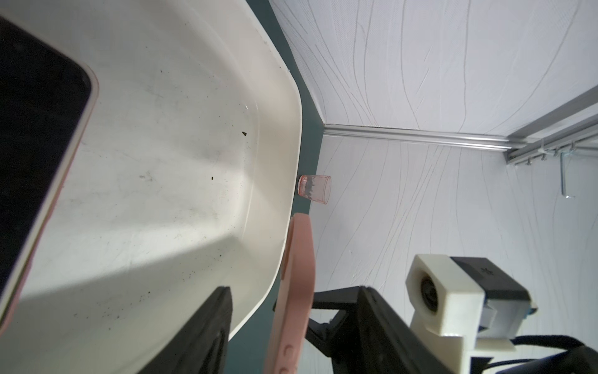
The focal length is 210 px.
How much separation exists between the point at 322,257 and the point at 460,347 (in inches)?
25.26

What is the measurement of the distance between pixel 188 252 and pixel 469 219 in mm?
730

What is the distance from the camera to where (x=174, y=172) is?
8.38 inches

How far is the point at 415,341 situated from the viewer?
0.064m

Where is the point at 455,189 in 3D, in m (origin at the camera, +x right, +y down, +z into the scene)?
(0.484, 0.025, 0.631)

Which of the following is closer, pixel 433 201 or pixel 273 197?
pixel 273 197

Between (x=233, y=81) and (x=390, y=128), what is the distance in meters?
0.590

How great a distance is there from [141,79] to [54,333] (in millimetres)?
183

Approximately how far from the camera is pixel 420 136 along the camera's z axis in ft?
2.190

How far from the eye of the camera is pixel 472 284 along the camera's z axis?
10.5cm

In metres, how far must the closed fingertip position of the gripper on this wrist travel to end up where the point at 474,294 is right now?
0.086

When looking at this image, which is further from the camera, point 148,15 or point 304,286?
point 148,15

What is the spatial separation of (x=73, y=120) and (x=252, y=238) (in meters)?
0.244

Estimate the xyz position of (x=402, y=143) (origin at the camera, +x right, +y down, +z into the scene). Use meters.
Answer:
(0.357, -0.116, 0.697)

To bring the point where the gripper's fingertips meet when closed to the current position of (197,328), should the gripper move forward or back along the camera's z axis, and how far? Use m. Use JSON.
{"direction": "back", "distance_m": 0.033}

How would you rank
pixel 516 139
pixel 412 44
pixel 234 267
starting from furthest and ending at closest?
pixel 516 139, pixel 412 44, pixel 234 267

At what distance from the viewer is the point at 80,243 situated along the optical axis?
0.150 metres

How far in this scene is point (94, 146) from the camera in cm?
15.0

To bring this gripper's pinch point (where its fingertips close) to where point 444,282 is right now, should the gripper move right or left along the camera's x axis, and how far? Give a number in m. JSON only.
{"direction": "right", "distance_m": 0.075}

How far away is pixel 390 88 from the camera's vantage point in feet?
1.639

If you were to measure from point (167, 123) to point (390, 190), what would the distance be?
657 mm

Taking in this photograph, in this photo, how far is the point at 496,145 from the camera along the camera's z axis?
1.962 feet

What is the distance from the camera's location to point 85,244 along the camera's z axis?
15.3 cm

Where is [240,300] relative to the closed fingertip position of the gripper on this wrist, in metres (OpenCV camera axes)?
(-0.067, 0.085, 0.159)

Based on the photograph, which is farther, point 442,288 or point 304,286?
point 442,288

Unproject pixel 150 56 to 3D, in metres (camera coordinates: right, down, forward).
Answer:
(-0.122, -0.097, 0.175)

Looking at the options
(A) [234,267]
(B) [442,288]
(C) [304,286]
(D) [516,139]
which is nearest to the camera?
(C) [304,286]
